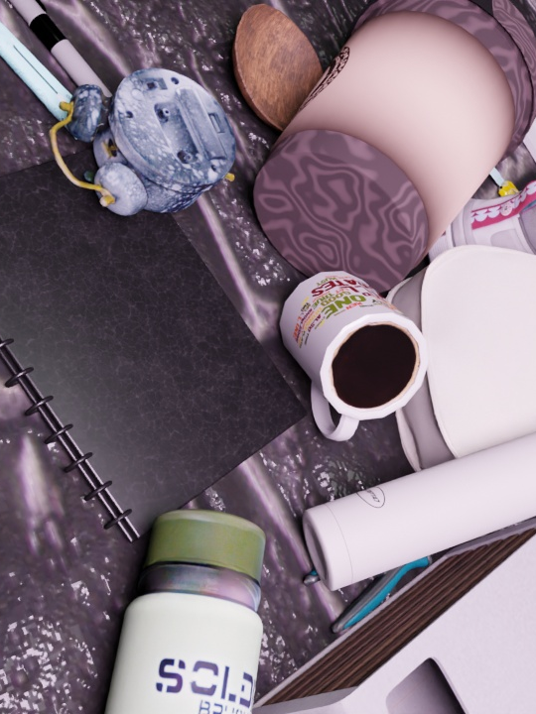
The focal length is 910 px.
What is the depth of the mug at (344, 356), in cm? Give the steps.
Endpoints: (325, 271), (384, 417)
Actual span ≈ 10.8 cm
Span in pixels = √((384 − 325)² + (417 − 271)²) = 157 px
Distance from the camera = focal length × actual span / span in pixels = 910 × 10.8 / 157 = 62.6 cm
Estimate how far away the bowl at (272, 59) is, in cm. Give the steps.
Endpoints: (238, 23), (319, 80)
Actual span ≈ 8.1 cm
Span in pixels = √((319 − 238)² + (80 − 23)²) = 99 px
Distance from the camera = focal length × actual span / span in pixels = 910 × 8.1 / 99 = 74.5 cm
